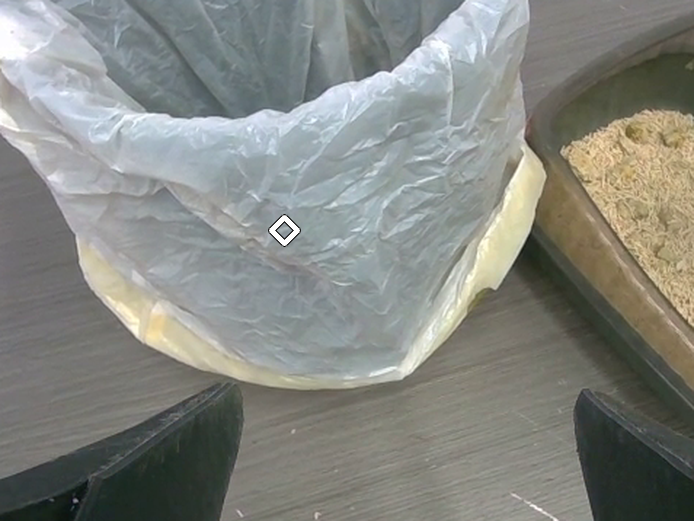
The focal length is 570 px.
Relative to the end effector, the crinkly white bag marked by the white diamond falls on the left.
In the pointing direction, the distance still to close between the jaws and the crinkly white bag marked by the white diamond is 8.9 cm.
